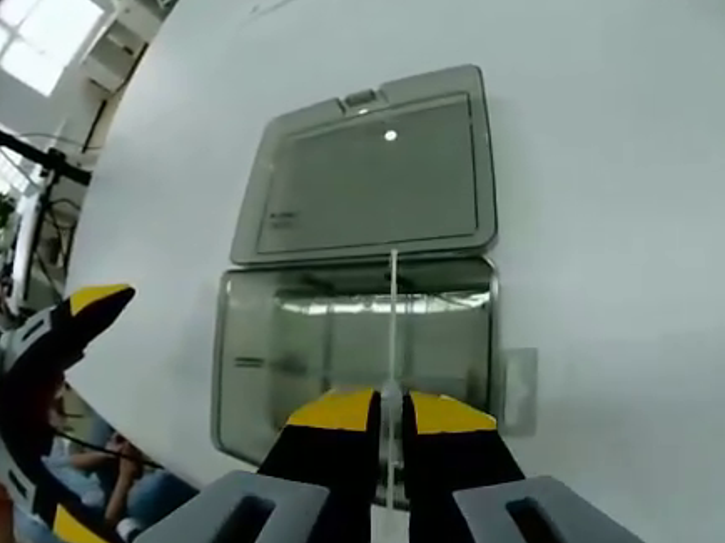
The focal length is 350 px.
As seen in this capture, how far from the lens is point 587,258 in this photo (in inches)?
6.05

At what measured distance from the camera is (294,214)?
0.709 feet

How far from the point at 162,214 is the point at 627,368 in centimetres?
43.4

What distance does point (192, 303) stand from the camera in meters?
0.292

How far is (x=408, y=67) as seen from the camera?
0.233 metres

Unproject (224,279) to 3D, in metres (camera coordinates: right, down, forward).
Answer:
(-0.085, 0.006, 0.208)

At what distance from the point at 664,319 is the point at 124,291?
298 mm

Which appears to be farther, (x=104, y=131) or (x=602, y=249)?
(x=104, y=131)

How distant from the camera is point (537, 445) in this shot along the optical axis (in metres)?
0.147

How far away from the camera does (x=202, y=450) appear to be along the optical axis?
0.255 m

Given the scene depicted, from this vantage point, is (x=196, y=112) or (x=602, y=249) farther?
(x=196, y=112)

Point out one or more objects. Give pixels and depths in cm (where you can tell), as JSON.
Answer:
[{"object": "divider", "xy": [393, 329]}, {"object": "lid", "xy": [375, 169], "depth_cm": 19.8}]

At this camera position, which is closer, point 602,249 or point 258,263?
point 602,249

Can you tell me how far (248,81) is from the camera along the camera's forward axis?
1.103 ft

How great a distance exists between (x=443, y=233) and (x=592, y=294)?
0.083 metres

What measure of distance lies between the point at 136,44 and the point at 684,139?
16.509 feet

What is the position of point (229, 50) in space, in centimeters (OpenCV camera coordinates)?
(-18.8, -29.1, 38.7)

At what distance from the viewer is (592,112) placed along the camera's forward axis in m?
0.162
